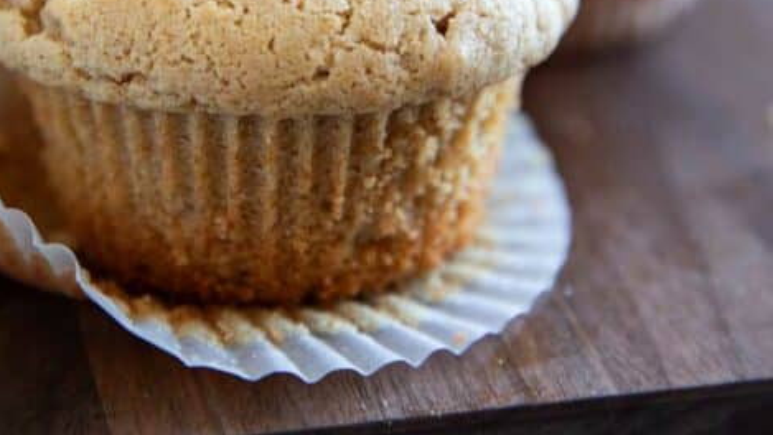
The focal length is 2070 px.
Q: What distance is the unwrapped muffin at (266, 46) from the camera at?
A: About 22.9 cm.
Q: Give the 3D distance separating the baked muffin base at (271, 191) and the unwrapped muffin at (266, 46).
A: About 2.3 cm.
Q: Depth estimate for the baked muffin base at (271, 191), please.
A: About 24.4 cm.
